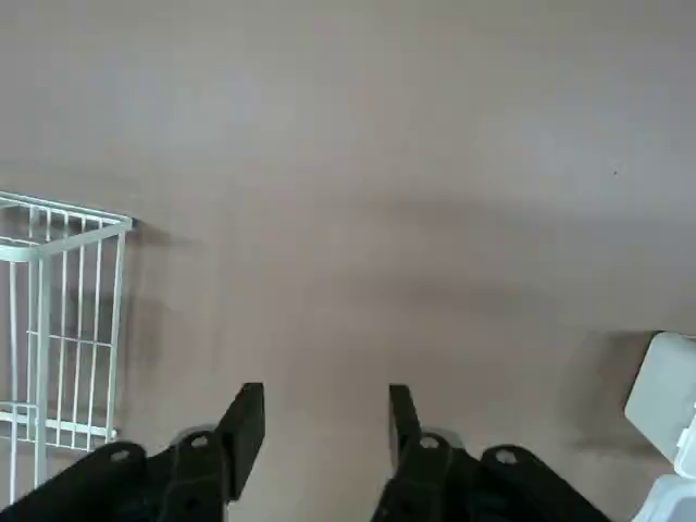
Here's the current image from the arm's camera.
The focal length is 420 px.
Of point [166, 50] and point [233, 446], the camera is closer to point [233, 446].
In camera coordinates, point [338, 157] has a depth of 49 centimetres.
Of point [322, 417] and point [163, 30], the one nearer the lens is point [163, 30].
